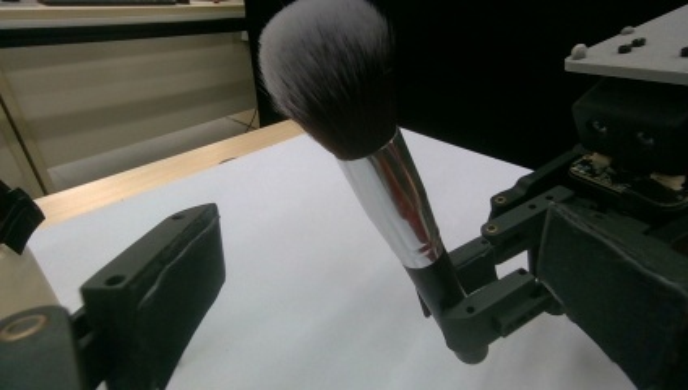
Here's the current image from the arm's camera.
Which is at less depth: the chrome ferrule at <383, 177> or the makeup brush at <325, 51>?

The makeup brush is nearer.

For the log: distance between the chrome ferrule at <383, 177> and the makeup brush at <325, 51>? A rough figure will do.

0.04 m

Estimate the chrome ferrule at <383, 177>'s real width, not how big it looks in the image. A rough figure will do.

Probably around 0.02 m.

